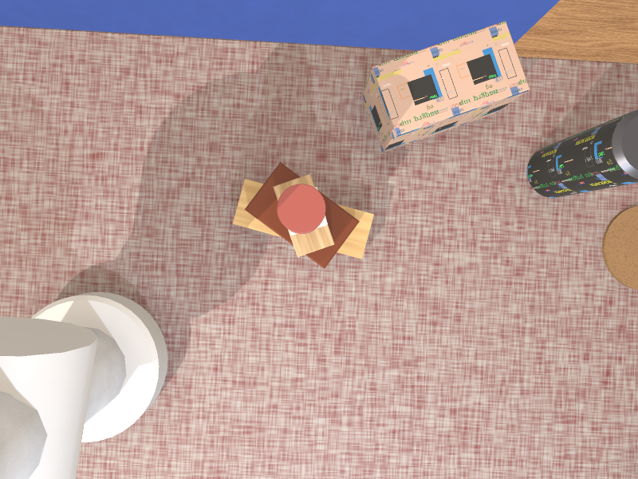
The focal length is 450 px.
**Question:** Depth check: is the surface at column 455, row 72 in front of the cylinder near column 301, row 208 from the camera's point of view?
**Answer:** No.

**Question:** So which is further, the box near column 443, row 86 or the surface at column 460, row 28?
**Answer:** surface at column 460, row 28

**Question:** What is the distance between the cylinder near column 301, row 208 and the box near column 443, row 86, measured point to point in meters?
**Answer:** 0.186

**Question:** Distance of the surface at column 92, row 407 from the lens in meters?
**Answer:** 0.348

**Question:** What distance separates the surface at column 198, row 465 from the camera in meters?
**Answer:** 0.444

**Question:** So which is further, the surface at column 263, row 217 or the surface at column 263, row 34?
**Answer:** surface at column 263, row 34

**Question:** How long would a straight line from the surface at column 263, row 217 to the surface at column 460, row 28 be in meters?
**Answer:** 0.793

